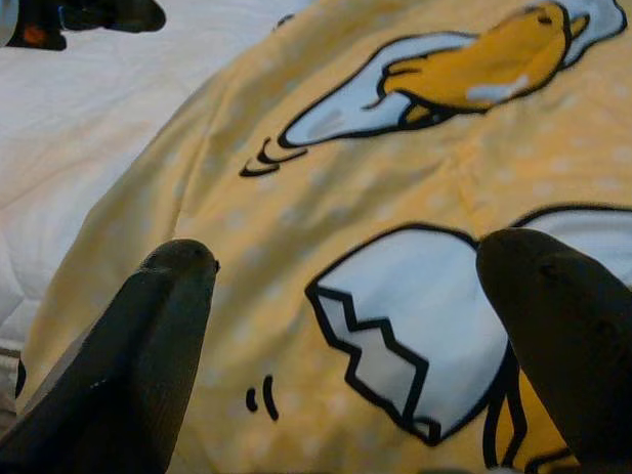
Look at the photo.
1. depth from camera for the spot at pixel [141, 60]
20.9 inches
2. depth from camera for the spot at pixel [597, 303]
2.7 inches
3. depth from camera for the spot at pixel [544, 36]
11.5 inches
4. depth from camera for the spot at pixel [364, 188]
9.6 inches
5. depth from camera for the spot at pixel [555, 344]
3.1 inches
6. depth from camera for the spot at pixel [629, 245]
7.7 inches
